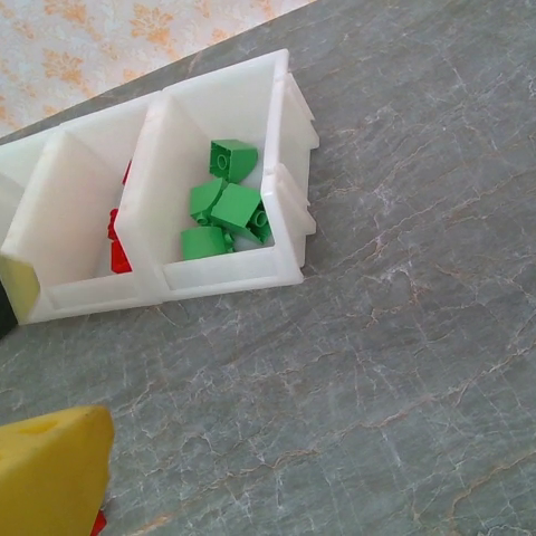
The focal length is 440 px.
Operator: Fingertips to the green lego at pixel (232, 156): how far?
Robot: Right now, the green lego at pixel (232, 156) is 33.1 cm from the gripper tips.
